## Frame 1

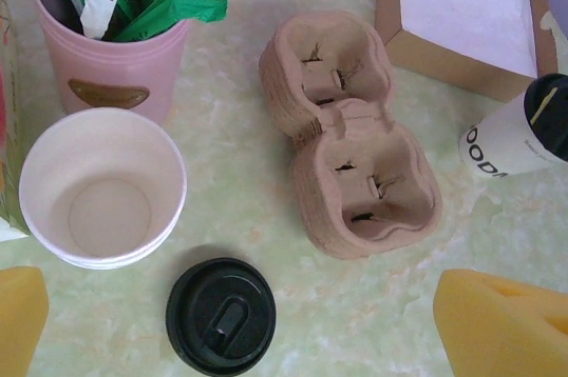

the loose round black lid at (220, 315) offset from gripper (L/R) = 1.6 centimetres left.
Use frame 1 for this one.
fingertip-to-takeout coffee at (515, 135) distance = 40.5 centimetres.
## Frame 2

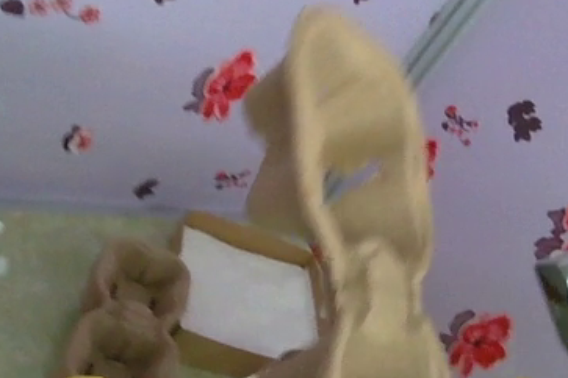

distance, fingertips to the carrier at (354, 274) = 11.6 centimetres.
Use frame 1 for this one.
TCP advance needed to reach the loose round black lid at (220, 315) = 14.0 centimetres.
